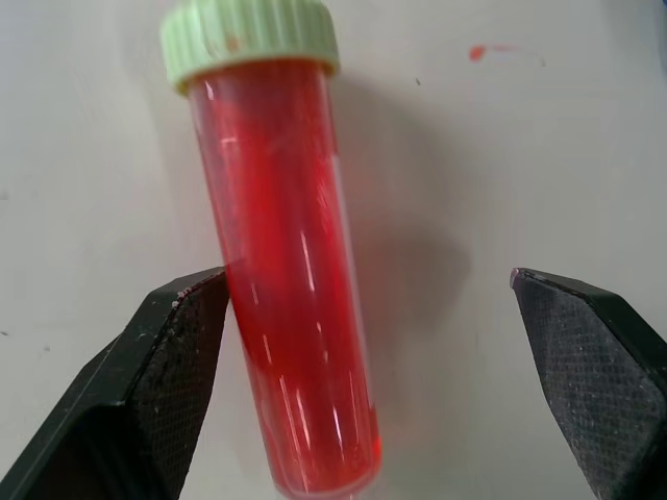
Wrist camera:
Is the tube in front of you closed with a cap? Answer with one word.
Yes

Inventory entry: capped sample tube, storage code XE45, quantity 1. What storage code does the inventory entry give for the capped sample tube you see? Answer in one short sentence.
The storage code is XE45.

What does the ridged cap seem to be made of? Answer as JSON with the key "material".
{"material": "plastic"}

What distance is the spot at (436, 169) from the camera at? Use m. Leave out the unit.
0.117

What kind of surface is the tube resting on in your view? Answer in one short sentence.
It is resting on a plain, off-white surface with a few small specks.

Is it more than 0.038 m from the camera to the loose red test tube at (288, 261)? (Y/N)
Y

